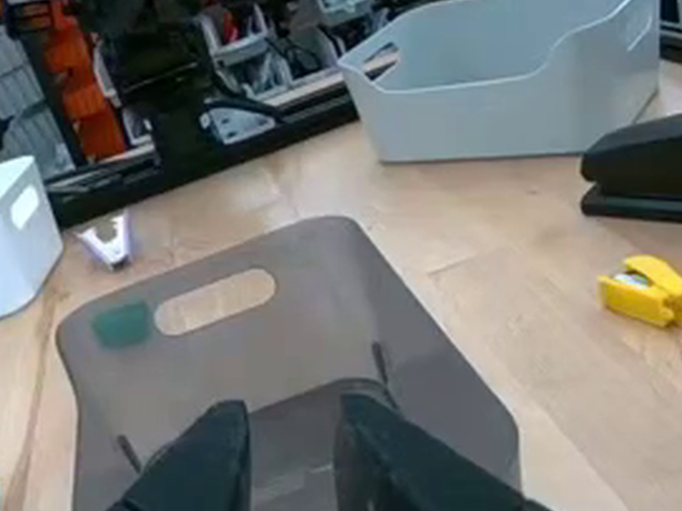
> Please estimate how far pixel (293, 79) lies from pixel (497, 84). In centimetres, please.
roughly 195.3 centimetres
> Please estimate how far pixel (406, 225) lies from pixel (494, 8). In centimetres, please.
roughly 23.4 centimetres
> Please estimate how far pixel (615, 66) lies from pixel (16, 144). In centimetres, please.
roughly 269.4 centimetres
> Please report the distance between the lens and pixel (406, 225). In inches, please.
Roughly 20.8 inches.
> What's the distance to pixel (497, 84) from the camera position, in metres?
It's roughly 0.547 metres from the lens.
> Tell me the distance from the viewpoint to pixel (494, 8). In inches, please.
26.2 inches.
